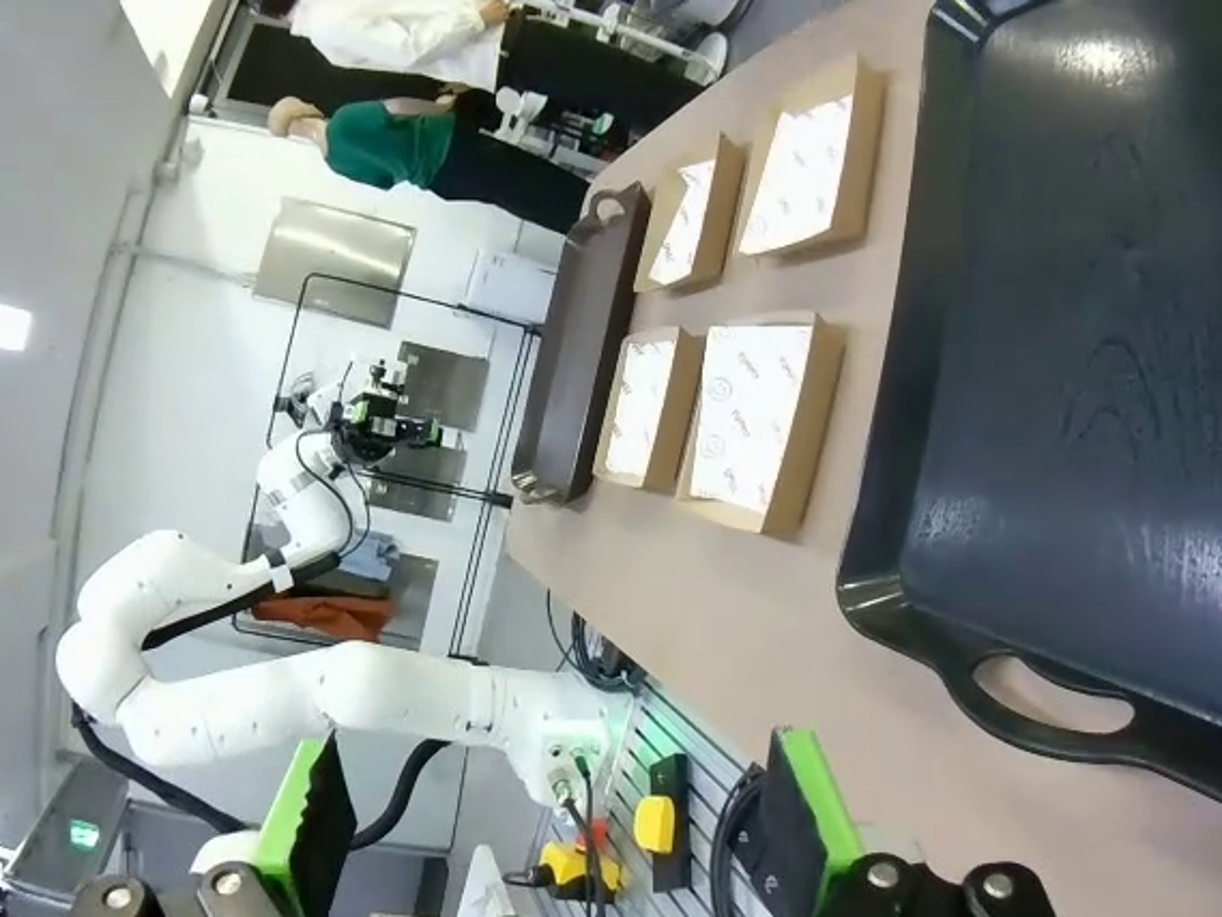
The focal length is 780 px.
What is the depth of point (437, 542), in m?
4.269
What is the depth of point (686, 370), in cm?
64.7
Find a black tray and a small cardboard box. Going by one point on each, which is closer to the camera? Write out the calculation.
Black tray: at (1038, 514), depth: about 29.0 cm
Small cardboard box: at (647, 424), depth: about 69.8 cm
Comparison: 29.0 < 69.8
Closer: black tray
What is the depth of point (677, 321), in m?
0.705
